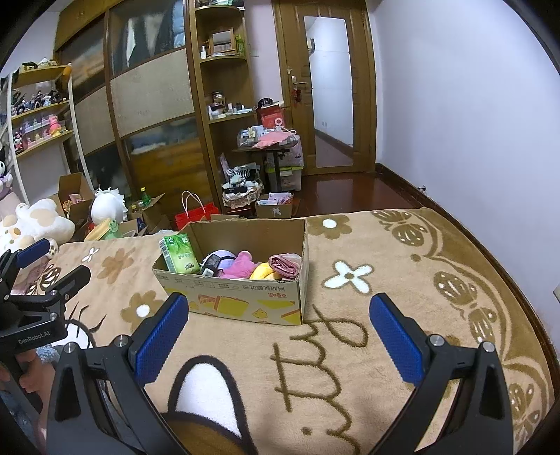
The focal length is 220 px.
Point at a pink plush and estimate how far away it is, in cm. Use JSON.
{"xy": [240, 264], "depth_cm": 35.8}
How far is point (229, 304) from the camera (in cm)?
31.4
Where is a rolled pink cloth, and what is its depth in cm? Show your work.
Position in the image: (285, 264)
Endpoints: (270, 266), (301, 266)
Span in the image = 301 - 270 = 31 px
True span ≈ 4.3 cm
Distance from the camera = focal length × true span / span in the image = 220 × 4.3 / 31 = 30.5 cm
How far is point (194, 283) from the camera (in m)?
0.298
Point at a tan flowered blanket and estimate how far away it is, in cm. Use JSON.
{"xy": [402, 273], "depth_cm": 36.0}
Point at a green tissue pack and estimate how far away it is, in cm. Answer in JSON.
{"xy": [179, 258], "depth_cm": 33.1}
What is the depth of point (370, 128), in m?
1.841
